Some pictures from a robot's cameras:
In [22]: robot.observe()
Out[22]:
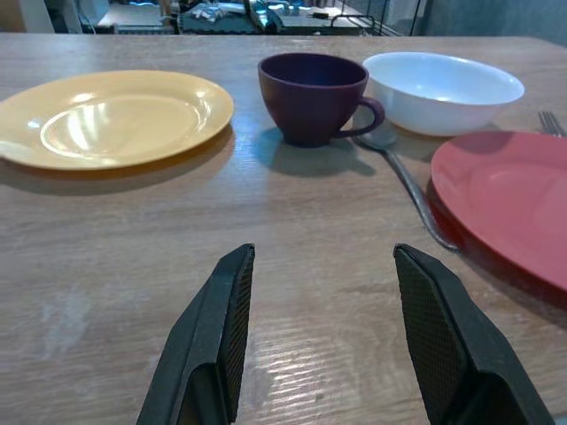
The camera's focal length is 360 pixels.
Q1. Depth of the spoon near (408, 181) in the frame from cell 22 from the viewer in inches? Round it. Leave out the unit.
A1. 11

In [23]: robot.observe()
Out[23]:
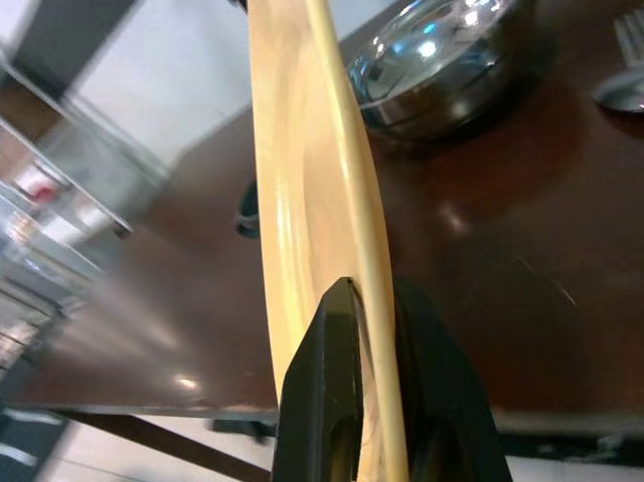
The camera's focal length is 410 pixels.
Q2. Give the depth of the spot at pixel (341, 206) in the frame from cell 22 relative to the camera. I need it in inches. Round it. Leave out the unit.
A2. 10

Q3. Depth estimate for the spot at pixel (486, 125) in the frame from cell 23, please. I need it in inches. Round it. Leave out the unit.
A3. 13

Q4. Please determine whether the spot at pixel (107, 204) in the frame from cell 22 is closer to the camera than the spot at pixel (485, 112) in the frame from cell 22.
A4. yes

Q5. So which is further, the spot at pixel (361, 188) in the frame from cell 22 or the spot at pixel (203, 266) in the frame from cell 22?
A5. spot at pixel (361, 188) in the frame from cell 22

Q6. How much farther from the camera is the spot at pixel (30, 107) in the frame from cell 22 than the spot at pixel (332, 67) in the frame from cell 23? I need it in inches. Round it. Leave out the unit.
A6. 10

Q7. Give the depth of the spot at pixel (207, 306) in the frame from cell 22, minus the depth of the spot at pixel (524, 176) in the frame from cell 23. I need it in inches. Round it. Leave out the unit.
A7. -8

